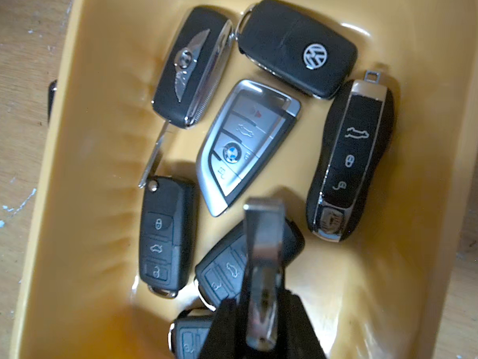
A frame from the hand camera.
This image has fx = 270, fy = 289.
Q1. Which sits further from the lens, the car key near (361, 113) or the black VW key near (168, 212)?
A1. black VW key

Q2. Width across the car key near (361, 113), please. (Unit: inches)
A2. 1.1

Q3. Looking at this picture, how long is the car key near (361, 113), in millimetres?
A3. 84

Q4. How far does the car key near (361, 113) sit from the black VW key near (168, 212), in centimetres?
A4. 11.8

